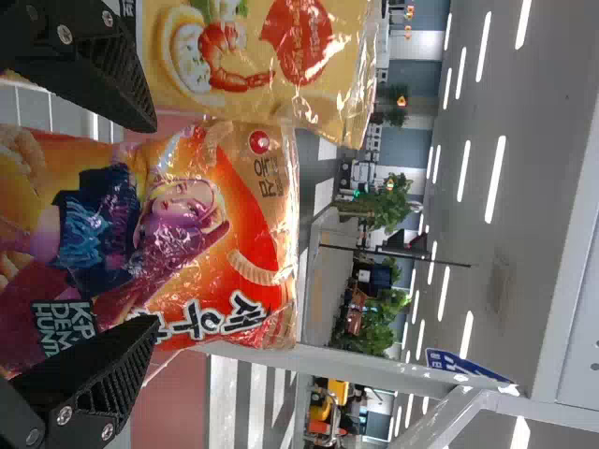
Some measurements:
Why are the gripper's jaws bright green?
The gripper's jaws are actually black, not green.

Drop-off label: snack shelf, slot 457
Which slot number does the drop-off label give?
Slot 457

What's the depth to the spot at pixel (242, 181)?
~208 mm

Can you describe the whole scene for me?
The view is turned on its side, with black gripper jaws near two shiny packages, one orange with a cartoon character and the other yellow with a shrimp picture. Behind them is a spacious room with green plants, assorted equipment and rows of bright strip lights on a grey ceiling.

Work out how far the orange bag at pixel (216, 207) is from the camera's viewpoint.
~206 mm

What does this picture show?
A black two-jawed gripper is next to colourful snack bags, with a large indoor space with plants and strip lights behind them.

